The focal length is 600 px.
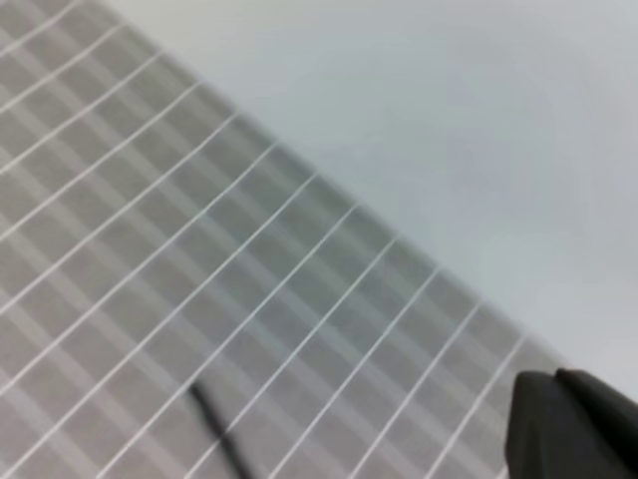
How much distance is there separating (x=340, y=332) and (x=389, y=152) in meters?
0.158

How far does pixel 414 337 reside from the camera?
53.4 cm

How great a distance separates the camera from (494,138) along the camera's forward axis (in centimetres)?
40.7

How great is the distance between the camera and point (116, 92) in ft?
1.824

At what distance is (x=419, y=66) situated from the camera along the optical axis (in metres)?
0.407

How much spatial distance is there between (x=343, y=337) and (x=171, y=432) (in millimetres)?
159

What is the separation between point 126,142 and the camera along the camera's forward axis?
21.13 inches

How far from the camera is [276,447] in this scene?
0.470 metres

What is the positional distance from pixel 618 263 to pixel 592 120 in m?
0.128

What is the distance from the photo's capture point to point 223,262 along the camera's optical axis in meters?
0.517

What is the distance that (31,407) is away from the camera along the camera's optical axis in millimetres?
437

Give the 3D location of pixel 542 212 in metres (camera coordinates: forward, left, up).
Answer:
(0.438, -0.168, 0.032)

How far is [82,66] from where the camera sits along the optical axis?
557 millimetres

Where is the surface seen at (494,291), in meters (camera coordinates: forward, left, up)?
(0.538, -0.165, -0.031)

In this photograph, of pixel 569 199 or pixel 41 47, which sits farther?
pixel 41 47

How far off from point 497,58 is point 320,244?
0.788ft

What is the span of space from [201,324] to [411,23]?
0.897ft

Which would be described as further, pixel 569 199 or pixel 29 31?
pixel 29 31

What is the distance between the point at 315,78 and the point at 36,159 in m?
0.241

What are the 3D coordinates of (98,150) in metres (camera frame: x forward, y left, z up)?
(0.526, 0.181, 0.092)
